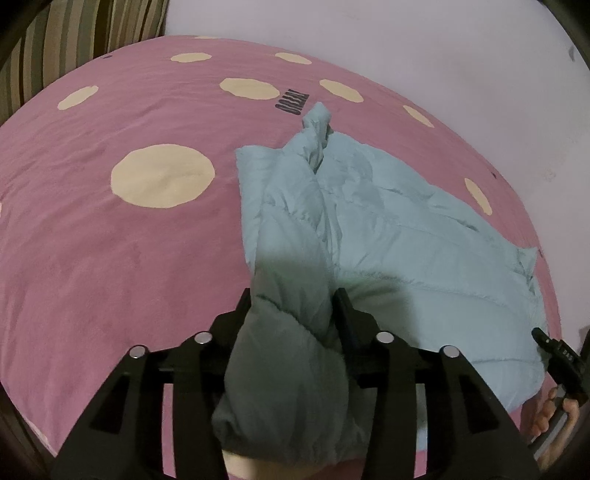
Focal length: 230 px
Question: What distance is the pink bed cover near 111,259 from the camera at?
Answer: approx. 121 mm

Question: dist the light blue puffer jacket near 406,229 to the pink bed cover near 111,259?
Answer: approx. 232 mm

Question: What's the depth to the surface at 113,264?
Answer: approx. 119 mm

